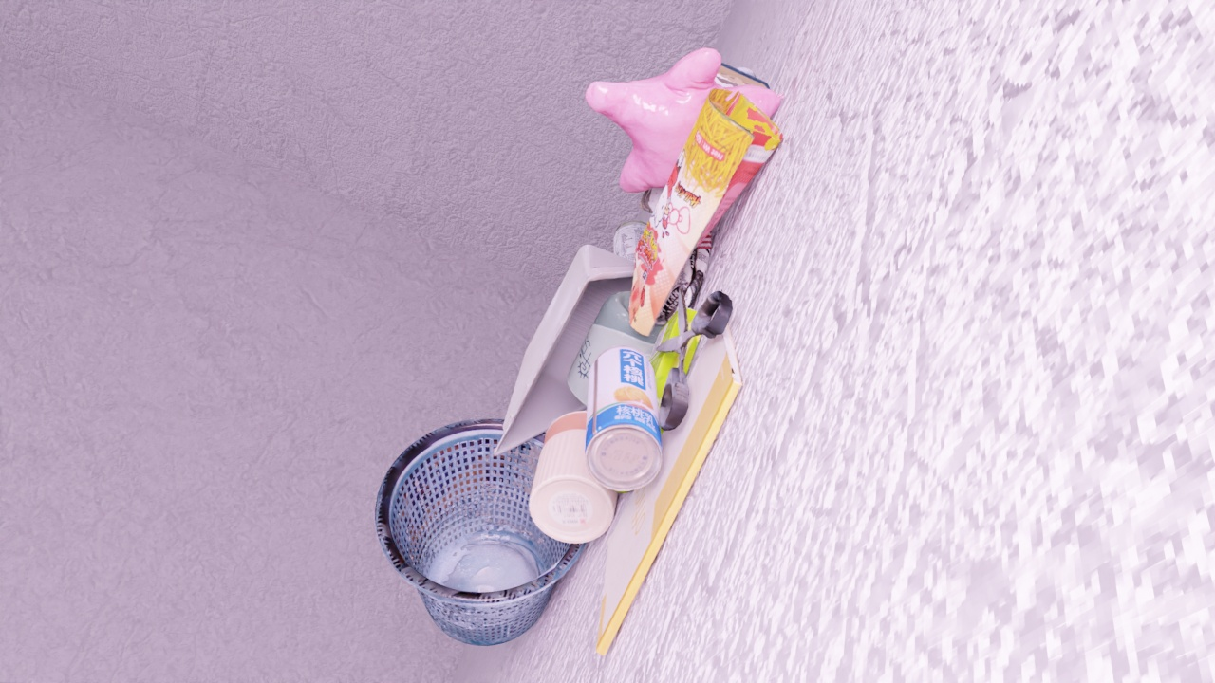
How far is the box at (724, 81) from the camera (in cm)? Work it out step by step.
Opposite edges: (761, 79), (639, 206)
Actual span ≈ 18.9 cm
Span in the image = √((761 − 639)² + (206 − 79)²) = 176 px
Focal length ≈ 870 px
Distance from the camera = focal length × actual span ÷ span in the image = 870 × 18.9 ÷ 176 = 93.4 cm
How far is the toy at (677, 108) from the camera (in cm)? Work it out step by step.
Opposite edges: (624, 163), (782, 99)
Actual span ≈ 16.5 cm
Span in the image = √((782 − 624)² + (163 − 99)²) = 170 px
Distance from the camera = focal length × actual span ÷ span in the image = 870 × 16.5 ÷ 170 = 84.4 cm
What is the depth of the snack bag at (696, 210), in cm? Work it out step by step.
Opposite edges: (768, 116), (629, 321)
Actual span ≈ 22.2 cm
Span in the image = √((768 − 629)² + (321 − 116)²) = 248 px
Distance from the camera = focal length × actual span ÷ span in the image = 870 × 22.2 ÷ 248 = 77.9 cm
